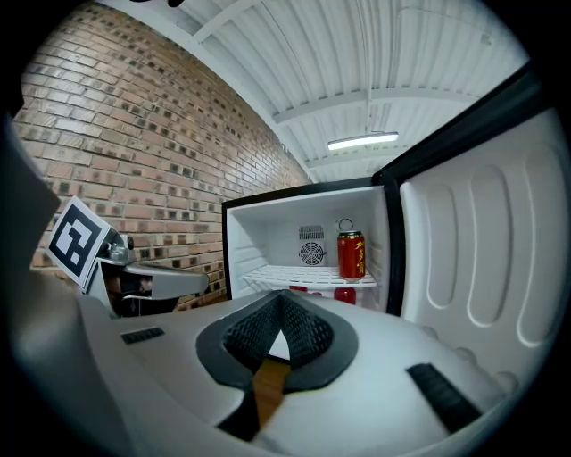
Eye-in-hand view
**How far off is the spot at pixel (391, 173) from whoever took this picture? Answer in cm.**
16.6cm

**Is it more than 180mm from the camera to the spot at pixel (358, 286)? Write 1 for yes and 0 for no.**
1

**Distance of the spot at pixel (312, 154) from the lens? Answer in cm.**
268.1cm

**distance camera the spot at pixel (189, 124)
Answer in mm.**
567mm

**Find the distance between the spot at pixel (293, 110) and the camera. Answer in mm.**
1511mm

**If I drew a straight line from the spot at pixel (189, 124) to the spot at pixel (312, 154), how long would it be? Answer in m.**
2.579m

